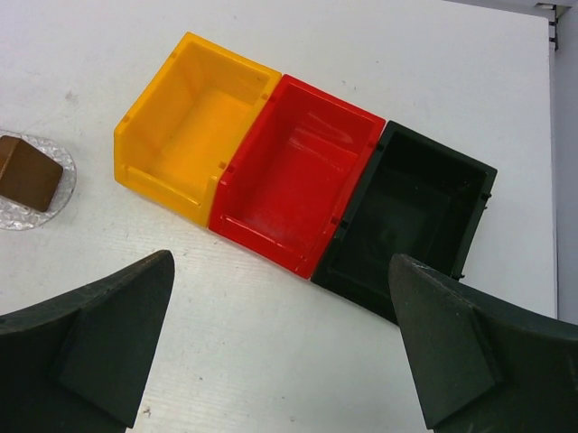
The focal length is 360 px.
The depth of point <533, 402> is 6.4 cm.
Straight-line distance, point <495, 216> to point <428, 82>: 19.6 cm.
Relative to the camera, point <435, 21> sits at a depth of 49.9 cm.
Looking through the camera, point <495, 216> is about 42.3 cm away.
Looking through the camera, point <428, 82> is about 47.1 cm away.
